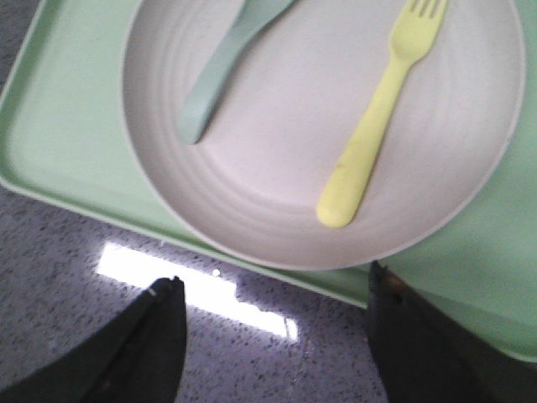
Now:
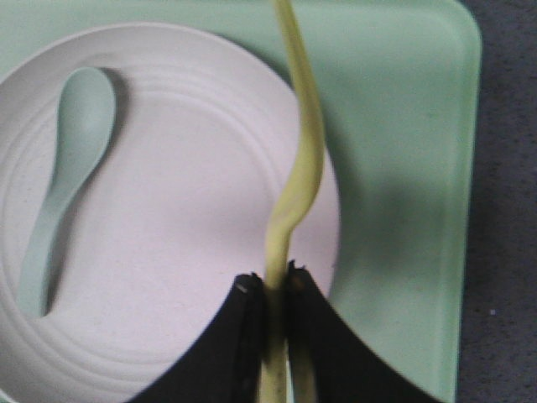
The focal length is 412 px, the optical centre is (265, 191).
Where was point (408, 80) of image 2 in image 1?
out of view
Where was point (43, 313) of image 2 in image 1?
[195, 140]
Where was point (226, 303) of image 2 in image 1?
on the gripper
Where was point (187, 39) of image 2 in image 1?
out of view
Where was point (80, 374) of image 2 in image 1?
[216, 205]
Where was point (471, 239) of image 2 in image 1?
out of view
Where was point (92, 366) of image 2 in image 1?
[229, 201]
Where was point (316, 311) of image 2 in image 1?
on the gripper
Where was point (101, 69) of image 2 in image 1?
out of view
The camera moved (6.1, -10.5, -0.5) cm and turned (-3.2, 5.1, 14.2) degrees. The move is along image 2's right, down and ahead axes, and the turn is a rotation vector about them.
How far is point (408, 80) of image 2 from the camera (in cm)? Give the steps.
Match in image 1: out of view, so can't triangulate
Depth by eye ≈ 25.1 cm
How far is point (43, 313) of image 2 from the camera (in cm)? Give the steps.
Match in image 1: (195, 140)
Lens distortion: small
Corrected for the turn = (195, 140) rotated by (3.2, -5.1, -14.2) degrees = (143, 139)
Parallax in y = 139 - 313 = -174 px
Pixels from centre = 139 - 191 = -52 px
Depth = (focal length * move down - pixels from centre * move ahead) / parallax = (412 * (-10.5) - (-52) * (-0.5)) / (-174) = (-4326 - 26) / (-174) = -4352 / (-174) = 25.0 cm
